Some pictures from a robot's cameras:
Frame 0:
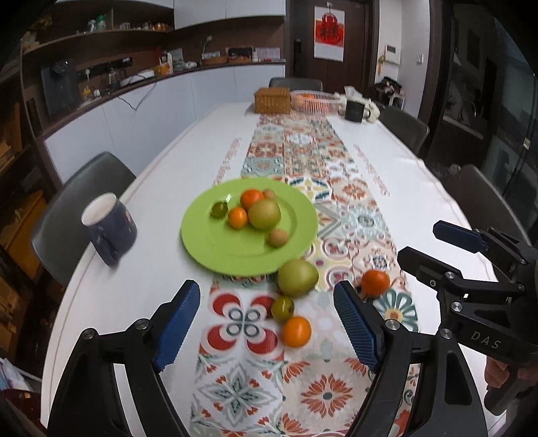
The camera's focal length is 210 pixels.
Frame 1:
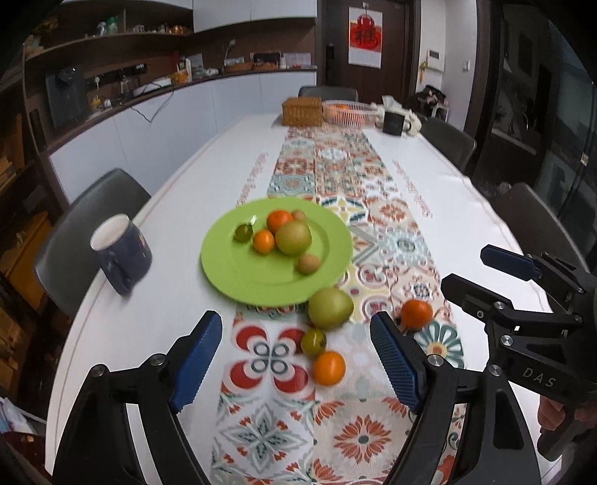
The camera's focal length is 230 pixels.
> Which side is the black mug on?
left
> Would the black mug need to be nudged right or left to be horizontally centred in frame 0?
right
